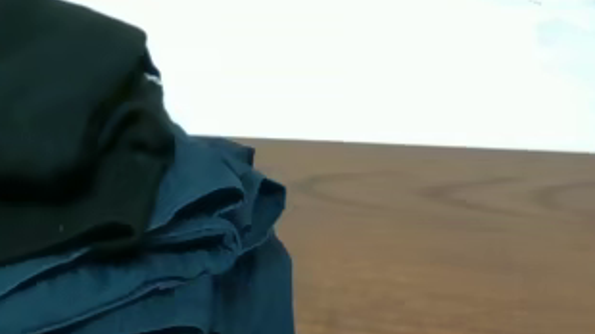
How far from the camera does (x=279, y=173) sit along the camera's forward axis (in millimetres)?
551

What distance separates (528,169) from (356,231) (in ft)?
0.709

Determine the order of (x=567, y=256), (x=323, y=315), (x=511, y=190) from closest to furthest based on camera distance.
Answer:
(x=323, y=315) < (x=567, y=256) < (x=511, y=190)

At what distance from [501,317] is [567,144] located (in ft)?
1.030

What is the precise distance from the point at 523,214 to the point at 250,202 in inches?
10.86

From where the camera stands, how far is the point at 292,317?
36.0 centimetres

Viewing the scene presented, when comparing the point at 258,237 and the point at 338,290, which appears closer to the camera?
the point at 258,237

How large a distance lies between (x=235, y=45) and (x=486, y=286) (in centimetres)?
31.1

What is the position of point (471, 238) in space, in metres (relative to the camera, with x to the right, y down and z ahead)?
(0.128, 0.055, 0.481)

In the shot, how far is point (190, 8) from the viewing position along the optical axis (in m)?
0.568

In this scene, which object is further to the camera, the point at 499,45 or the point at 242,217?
the point at 499,45

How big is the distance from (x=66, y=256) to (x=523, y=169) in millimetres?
459

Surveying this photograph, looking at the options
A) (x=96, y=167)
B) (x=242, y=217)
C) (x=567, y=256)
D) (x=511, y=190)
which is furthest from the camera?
(x=511, y=190)

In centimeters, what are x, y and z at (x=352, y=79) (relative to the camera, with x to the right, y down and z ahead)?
(4.9, -8.0, 60.9)

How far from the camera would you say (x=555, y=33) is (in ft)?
1.988

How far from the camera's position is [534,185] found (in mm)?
574

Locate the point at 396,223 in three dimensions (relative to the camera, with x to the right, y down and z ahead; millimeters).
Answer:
(75, 45, 492)

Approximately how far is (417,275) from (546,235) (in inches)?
5.07

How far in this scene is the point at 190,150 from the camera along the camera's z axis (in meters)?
0.326

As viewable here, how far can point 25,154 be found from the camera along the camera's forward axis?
0.859 feet

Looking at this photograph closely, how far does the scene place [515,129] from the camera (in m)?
0.645

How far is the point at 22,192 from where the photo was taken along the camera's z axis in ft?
0.874

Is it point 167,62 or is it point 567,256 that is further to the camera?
point 167,62
